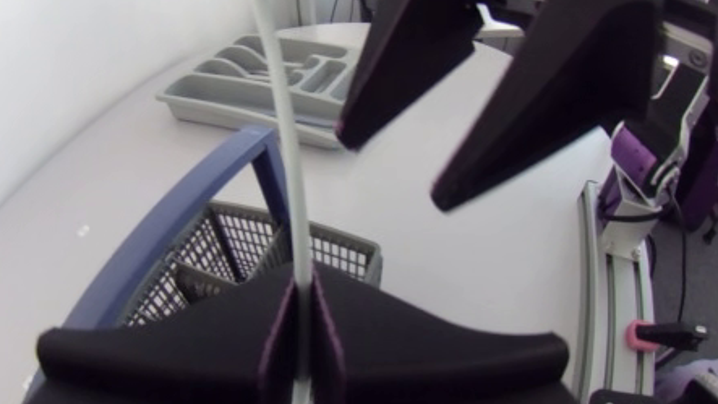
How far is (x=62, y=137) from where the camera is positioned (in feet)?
1.82

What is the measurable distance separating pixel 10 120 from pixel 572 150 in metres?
0.98

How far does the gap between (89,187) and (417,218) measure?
49.3 cm

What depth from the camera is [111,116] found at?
0.62m

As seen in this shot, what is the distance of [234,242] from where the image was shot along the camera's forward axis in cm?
31.1

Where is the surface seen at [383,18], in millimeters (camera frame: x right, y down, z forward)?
(10, -65, 120)

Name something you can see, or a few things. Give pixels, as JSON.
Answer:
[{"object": "organizer", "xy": [263, 75]}]

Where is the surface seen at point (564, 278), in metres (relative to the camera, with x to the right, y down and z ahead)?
(0.234, 0.086, 0.363)

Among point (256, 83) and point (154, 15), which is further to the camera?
point (154, 15)

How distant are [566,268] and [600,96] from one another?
1.129ft

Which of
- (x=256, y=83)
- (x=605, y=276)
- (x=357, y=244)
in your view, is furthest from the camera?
(x=256, y=83)

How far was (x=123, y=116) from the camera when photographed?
2.021ft

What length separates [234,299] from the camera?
0.07m

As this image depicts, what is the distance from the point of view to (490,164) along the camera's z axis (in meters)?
0.09

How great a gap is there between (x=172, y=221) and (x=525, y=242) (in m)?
0.38

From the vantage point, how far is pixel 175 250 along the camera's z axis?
252 millimetres

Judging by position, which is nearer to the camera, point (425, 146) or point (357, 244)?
point (357, 244)

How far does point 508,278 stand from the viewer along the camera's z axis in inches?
14.44
